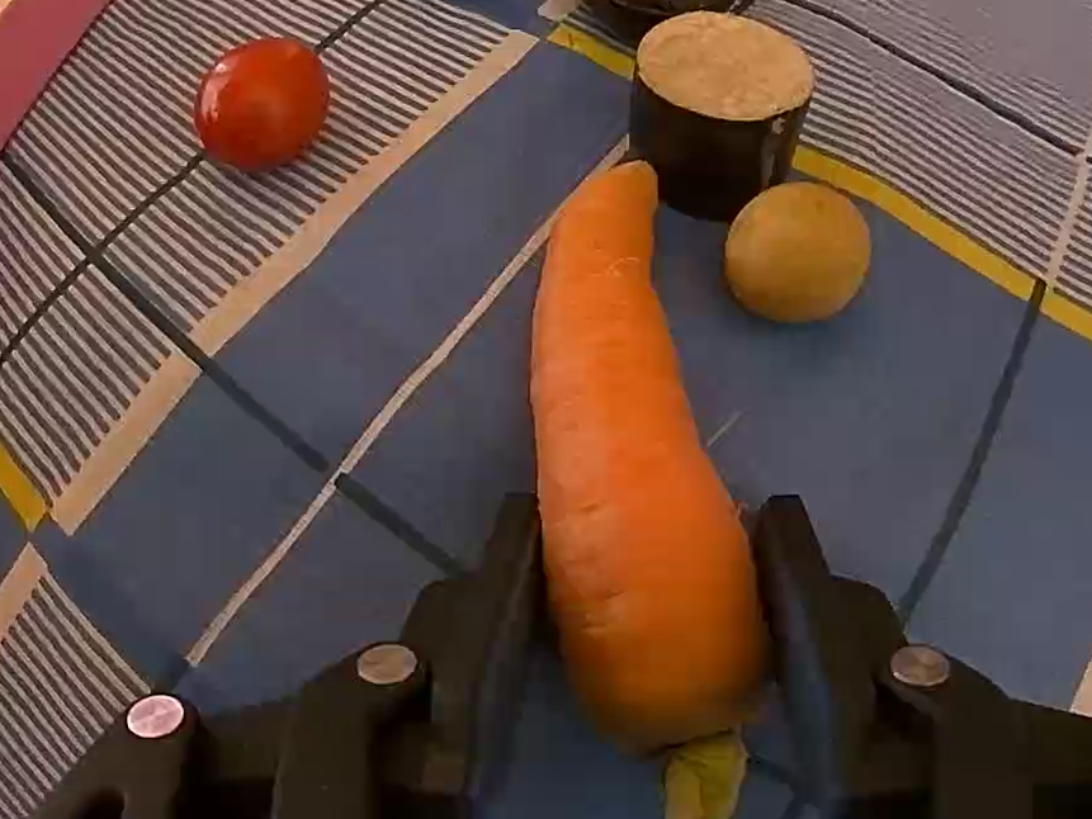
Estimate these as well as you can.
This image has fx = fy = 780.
If this photo were flipped top to bottom, which half would the red tomato seen at (263, 104) appear in, right or left?
left
Slicing the image top to bottom at a point between the red tomato seen at (263, 104) and the carrot, would the carrot be in the left or right half?
right
Turn the image a quarter turn anticlockwise: which of the dark cut cylinder seen at (726, 117) or the carrot is then nearer the right-hand edge?
the carrot
